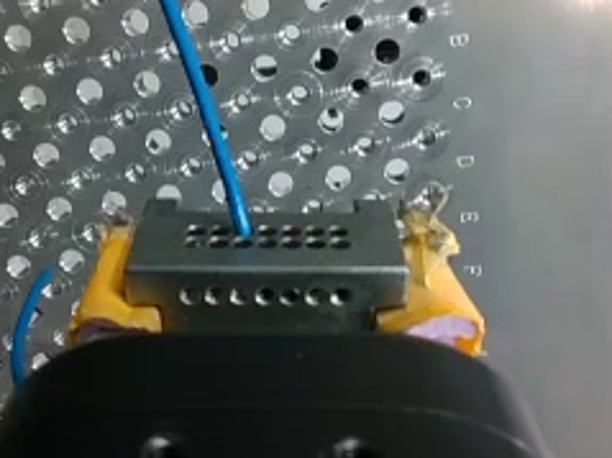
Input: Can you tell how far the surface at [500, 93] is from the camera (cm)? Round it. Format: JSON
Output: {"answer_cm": 26}
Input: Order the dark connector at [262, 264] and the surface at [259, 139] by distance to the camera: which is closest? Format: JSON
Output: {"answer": "dark connector at [262, 264]"}
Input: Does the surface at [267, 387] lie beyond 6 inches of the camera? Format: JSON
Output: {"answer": false}
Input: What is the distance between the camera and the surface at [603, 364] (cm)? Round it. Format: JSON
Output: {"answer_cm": 29}
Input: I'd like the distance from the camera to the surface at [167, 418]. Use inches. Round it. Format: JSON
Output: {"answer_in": 3}
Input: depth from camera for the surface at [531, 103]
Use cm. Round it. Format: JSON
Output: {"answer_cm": 26}
